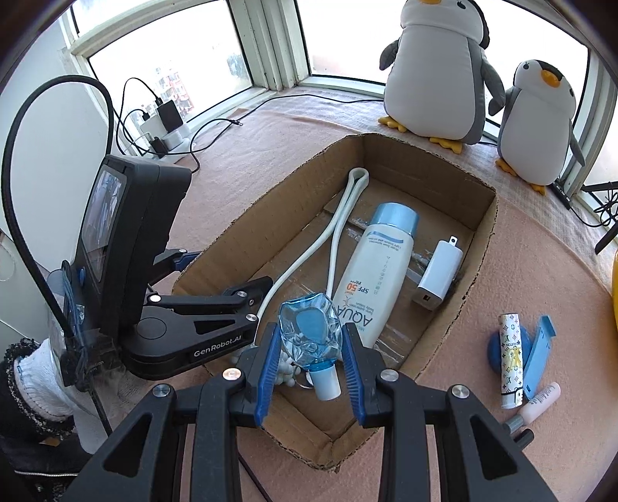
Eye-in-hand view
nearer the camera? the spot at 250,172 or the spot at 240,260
the spot at 240,260

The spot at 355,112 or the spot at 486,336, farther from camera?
the spot at 355,112

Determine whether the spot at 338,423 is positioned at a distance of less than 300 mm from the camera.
yep

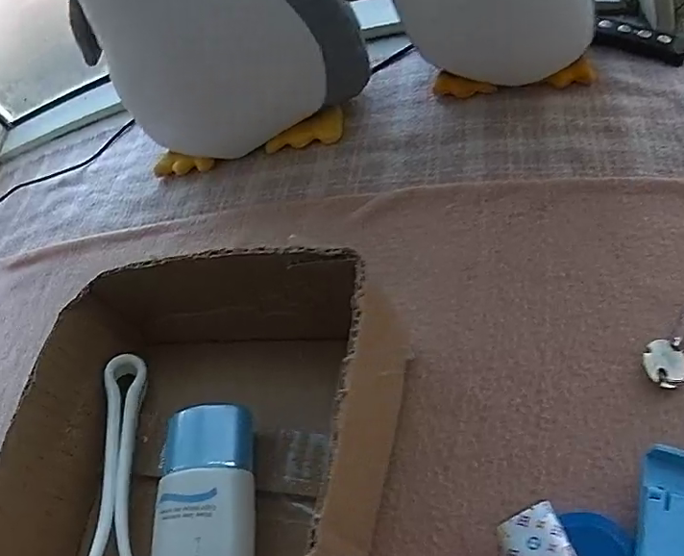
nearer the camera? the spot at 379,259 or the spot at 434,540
the spot at 434,540

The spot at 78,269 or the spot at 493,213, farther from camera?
the spot at 78,269

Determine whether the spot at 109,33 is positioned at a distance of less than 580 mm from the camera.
yep

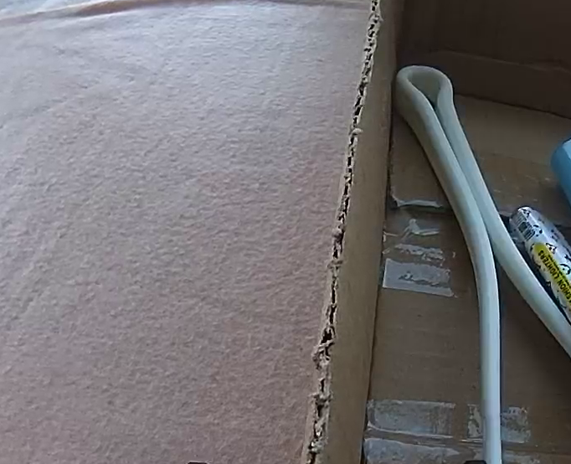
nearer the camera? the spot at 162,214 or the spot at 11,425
the spot at 11,425

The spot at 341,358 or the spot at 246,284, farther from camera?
the spot at 246,284

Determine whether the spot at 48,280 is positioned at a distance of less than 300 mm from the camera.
yep

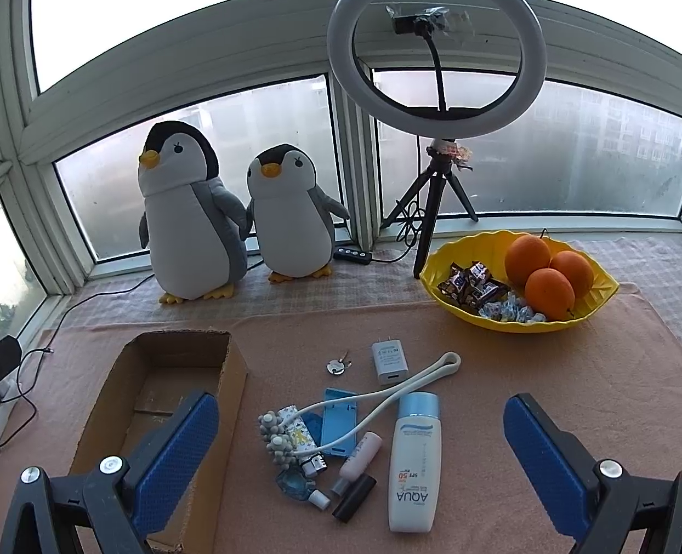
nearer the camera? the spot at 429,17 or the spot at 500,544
the spot at 500,544

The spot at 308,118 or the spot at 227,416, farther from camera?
the spot at 308,118

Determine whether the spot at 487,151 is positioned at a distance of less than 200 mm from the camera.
nope

